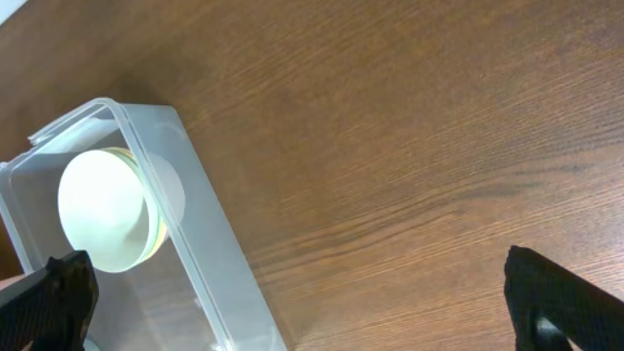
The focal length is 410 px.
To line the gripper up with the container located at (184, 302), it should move 4.8 inches left and 11.9 inches down.
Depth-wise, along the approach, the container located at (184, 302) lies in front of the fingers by 10.2 inches.
